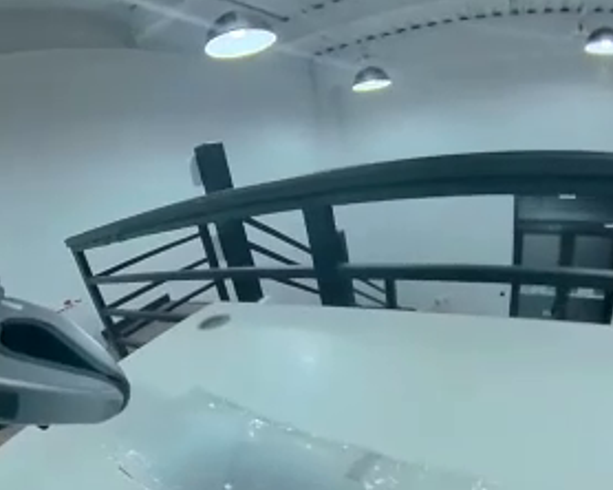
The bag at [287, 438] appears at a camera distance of 288 millimetres.
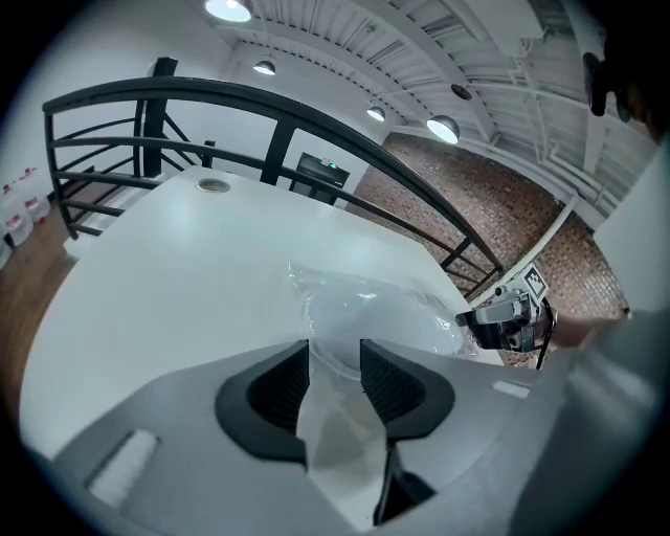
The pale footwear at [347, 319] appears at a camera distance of 173 millimetres.
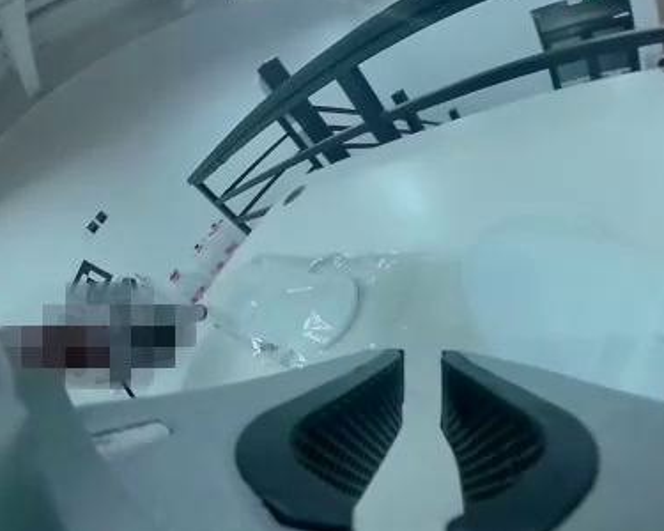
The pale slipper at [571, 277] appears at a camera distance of 124 millimetres.
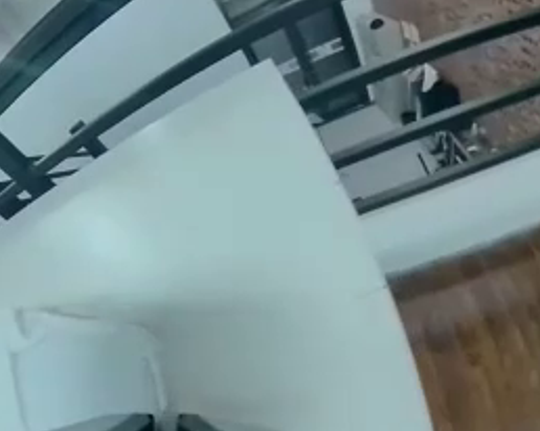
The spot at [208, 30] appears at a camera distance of 4429 millimetres.
